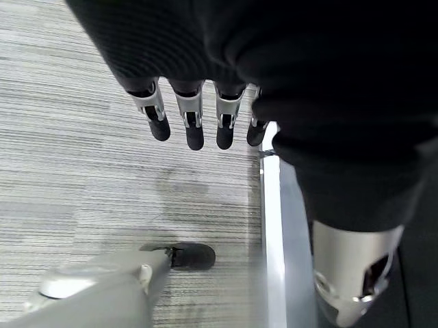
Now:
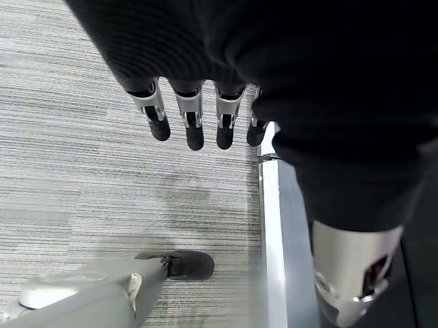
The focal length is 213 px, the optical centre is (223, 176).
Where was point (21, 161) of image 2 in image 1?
[26, 155]
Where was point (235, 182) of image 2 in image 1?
[236, 176]
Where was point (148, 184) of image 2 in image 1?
[151, 178]
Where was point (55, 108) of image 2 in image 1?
[58, 102]
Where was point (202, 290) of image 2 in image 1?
[204, 280]
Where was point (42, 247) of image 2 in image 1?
[48, 239]
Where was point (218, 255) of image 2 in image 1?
[219, 247]
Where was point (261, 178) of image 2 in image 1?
[262, 172]
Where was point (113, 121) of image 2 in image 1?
[117, 115]
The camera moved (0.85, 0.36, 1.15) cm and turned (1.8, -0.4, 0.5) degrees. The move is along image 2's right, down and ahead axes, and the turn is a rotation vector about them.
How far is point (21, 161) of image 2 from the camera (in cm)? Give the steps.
Match in image 1: (26, 155)
Lens distortion: small
With the camera's turn undone = (26, 155) rotated by (-1.8, 0.4, -0.5) degrees = (29, 164)
Disparity in x = 29 - 21 = 8 px, too small to triangulate
Estimated depth ~ 49.5 cm
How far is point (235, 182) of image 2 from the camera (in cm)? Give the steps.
Match in image 1: (236, 176)
Lens distortion: small
With the camera's turn undone = (236, 176) rotated by (-1.8, 0.4, -0.5) degrees = (238, 183)
Disparity in x = 238 - 235 = 3 px, too small to triangulate
Estimated depth ~ 56.0 cm
